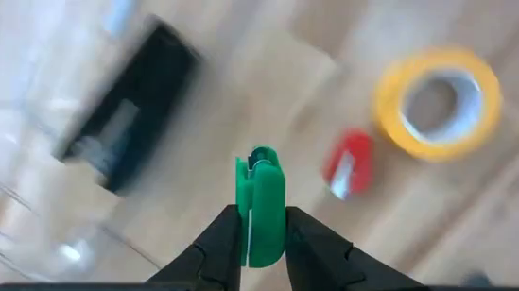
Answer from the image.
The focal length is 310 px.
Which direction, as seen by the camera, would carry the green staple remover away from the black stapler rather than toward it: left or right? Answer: Right.
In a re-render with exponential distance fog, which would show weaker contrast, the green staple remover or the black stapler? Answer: The black stapler.
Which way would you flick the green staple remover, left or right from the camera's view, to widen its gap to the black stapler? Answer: Right.
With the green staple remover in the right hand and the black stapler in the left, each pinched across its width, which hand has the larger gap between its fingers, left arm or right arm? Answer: Left arm.
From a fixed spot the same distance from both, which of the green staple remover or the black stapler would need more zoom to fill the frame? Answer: The green staple remover.
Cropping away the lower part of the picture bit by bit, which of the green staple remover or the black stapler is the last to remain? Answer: The black stapler.
